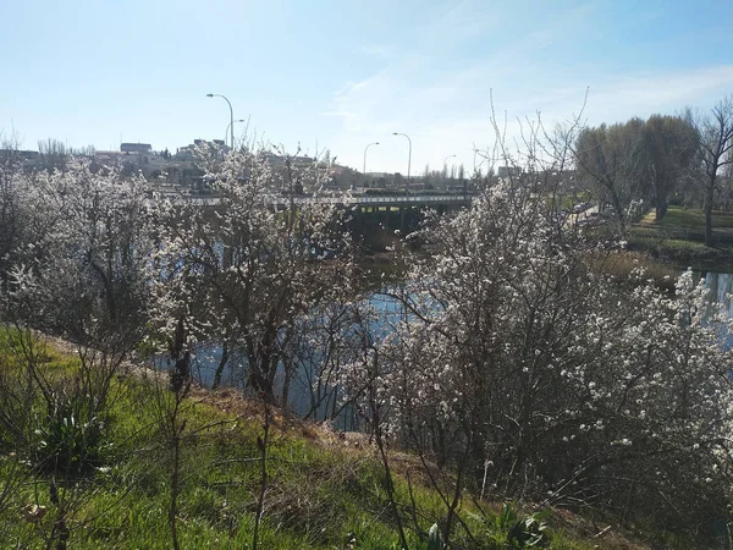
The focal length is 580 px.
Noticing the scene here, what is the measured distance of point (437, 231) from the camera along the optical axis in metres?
12.7

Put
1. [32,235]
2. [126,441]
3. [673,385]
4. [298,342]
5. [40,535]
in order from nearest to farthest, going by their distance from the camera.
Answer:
[40,535] → [126,441] → [673,385] → [298,342] → [32,235]

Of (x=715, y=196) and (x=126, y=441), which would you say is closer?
(x=126, y=441)

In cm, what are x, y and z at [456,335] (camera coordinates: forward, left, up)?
(920, -142, -95)

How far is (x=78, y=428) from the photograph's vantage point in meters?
4.48

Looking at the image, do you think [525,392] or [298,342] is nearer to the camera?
[525,392]

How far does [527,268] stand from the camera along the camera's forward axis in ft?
32.2

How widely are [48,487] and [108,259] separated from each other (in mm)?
15485

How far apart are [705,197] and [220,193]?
48.7 meters

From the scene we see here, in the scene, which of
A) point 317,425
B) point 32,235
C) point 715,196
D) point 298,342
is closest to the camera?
point 317,425

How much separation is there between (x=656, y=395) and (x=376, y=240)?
30.8 metres

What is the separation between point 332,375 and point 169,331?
173 inches

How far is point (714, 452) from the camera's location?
368 inches

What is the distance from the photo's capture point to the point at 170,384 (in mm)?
8180

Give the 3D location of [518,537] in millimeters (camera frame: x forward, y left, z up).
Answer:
(4098, -1069, -1841)

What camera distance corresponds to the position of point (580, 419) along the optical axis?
910cm

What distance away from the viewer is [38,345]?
9227mm

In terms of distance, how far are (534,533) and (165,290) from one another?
1422 centimetres

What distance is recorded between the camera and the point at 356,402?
10.3 metres

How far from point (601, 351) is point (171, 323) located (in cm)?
1010

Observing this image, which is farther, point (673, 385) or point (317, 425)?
point (673, 385)

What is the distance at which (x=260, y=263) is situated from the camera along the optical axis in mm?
15055

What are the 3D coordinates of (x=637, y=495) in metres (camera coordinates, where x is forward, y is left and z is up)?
(9.70, -4.50, -3.67)
